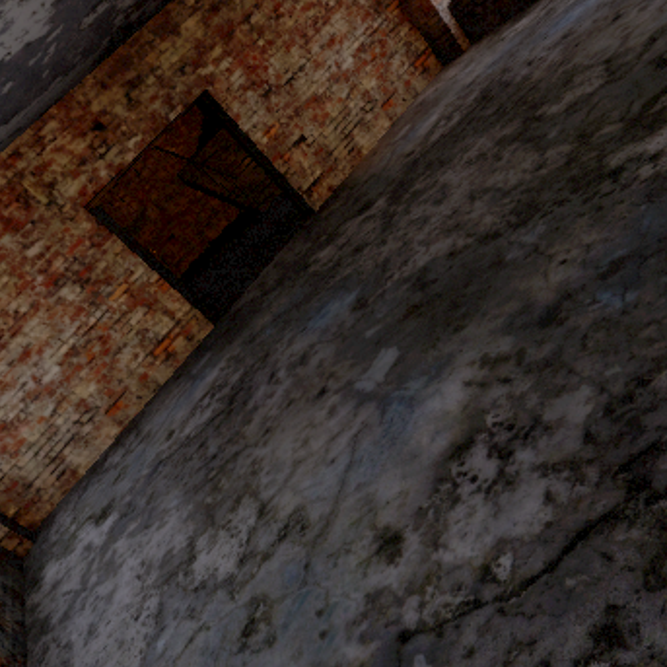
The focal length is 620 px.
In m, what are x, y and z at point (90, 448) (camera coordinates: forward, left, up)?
(8.50, 3.18, -1.59)

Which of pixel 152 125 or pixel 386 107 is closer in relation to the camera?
pixel 152 125

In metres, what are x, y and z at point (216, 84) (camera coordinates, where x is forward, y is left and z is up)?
(9.49, 1.56, 3.38)

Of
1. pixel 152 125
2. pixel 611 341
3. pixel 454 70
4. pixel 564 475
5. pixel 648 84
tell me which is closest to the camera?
pixel 564 475

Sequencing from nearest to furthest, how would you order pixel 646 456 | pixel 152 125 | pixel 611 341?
pixel 646 456 < pixel 611 341 < pixel 152 125

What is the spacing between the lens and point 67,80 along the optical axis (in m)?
8.16

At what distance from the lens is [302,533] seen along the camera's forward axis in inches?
128

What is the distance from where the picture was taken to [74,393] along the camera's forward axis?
333 inches

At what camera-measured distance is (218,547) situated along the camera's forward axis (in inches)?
152

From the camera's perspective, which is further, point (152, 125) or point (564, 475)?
point (152, 125)

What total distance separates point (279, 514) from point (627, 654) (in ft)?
7.76

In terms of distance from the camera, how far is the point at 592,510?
1.97 meters

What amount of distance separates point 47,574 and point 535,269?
5556 mm

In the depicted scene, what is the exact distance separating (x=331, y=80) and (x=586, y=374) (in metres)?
8.77

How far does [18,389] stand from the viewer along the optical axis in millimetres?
8192

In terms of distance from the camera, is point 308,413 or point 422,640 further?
point 308,413

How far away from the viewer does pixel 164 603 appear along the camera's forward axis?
12.6 feet

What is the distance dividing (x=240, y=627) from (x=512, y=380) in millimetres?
1827

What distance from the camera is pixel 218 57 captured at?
31.2 ft

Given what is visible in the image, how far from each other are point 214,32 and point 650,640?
382 inches

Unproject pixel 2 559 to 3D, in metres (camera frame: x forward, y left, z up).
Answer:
(7.00, 3.62, -2.54)

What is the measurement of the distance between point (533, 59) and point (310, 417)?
5.06 meters

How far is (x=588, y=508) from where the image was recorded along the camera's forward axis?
6.53 feet
